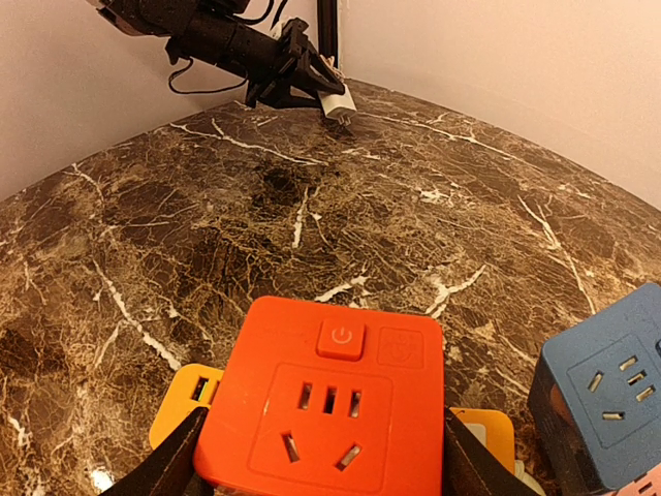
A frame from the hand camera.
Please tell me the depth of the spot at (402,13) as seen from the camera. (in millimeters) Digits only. 509
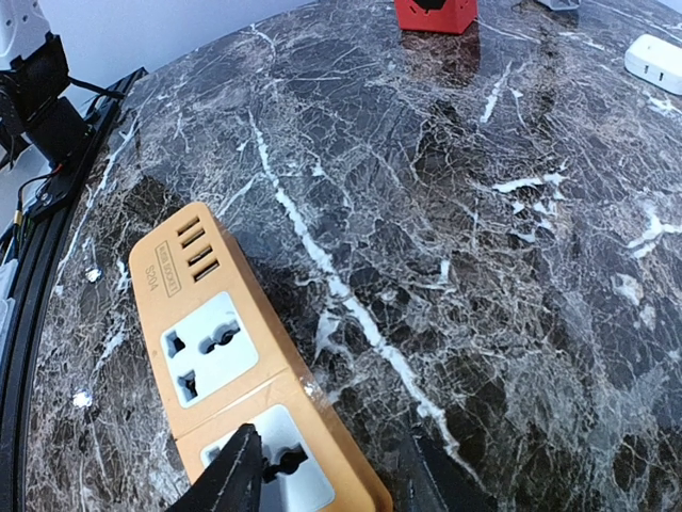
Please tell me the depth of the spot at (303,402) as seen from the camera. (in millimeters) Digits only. 102
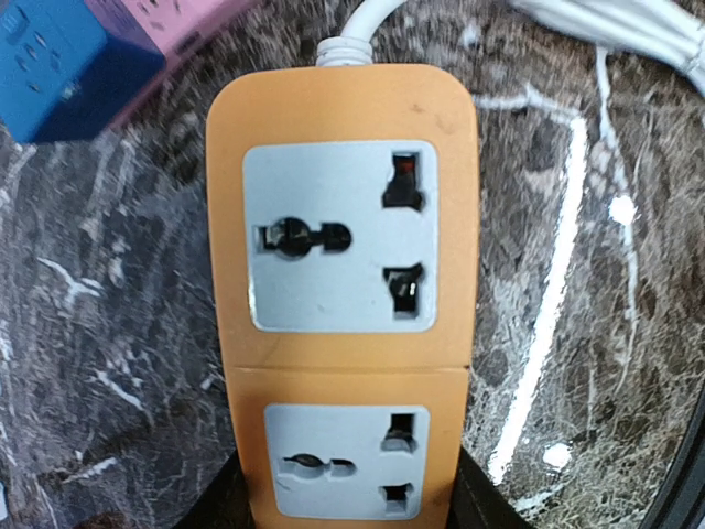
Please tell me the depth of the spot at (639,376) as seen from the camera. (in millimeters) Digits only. 138
